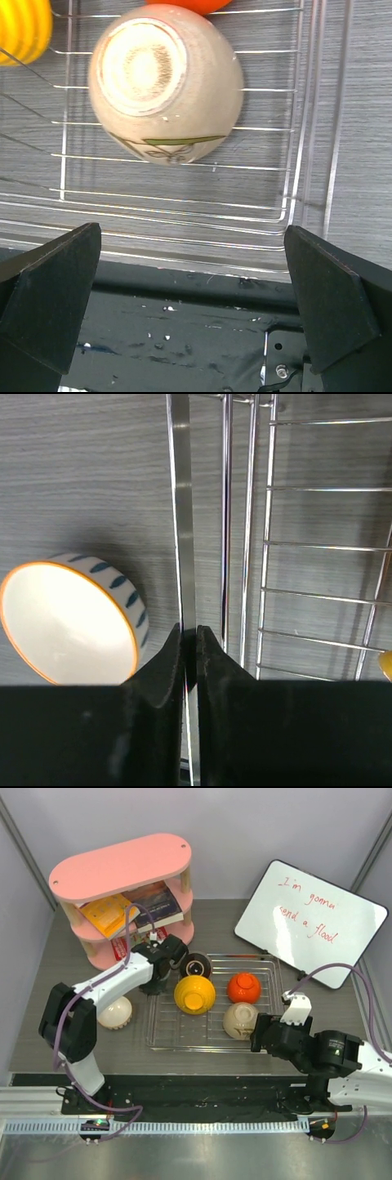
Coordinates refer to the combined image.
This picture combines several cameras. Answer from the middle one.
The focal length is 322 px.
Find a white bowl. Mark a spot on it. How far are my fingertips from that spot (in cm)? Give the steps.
Where the fingertips would meet: pixel (192, 631), depth ≈ 14.9 cm
White bowl: pixel (69, 629), depth ≈ 26.0 cm
Ahead = object depth - fingertip depth = 26.0 - 14.9 = 11.1 cm
Right of the fingertips ≈ -10.3 cm
Down from the fingertips ≈ 1.3 cm
Straight-line distance = sqrt(ahead^2 + right^2 + down^2) = sqrt(11.1^2 + (-10.3)^2 + 1.3^2) = 15.2 cm
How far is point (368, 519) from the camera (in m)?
0.182
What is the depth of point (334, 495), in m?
0.182
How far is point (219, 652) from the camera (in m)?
0.109
